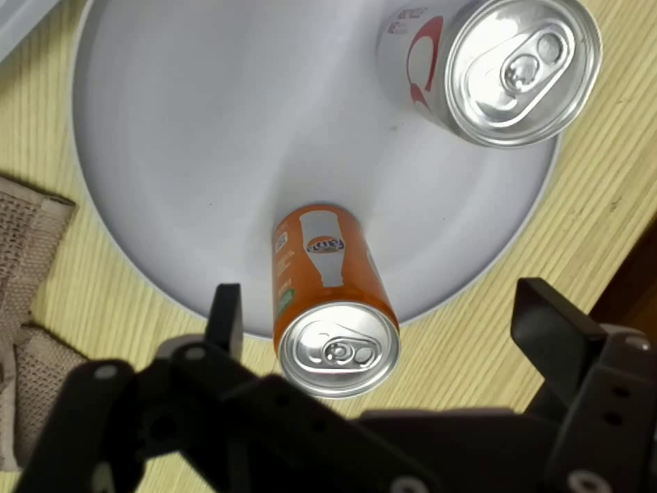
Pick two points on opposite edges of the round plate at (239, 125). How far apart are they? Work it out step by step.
True size ≈ 26.5 cm
Edges: (81, 168), (550, 168)
Size in pixels = 550 - 81 = 469 px
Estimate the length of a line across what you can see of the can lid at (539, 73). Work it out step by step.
True size ≈ 5.2 cm
Edges: (446, 73), (597, 73)
Size in pixels = 597 - 446 = 151 px
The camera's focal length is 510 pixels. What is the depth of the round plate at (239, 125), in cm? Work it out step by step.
Distance from the camera = focal length * true size / size in pixels = 510 * 26.5 / 469 = 28.8 cm
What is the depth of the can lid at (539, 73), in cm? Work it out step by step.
Distance from the camera = focal length * true size / size in pixels = 510 * 5.2 / 151 = 17.6 cm
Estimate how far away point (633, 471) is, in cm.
7.1
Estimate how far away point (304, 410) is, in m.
0.09
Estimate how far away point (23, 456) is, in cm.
33.9
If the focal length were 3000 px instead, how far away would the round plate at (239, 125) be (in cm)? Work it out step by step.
Distance from the camera = focal length * true size / size in pixels = 3000 * 26.5 / 469 = 169.5 cm
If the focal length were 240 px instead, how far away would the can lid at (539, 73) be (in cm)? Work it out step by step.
Distance from the camera = focal length * true size / size in pixels = 240 * 5.2 / 151 = 8.3 cm
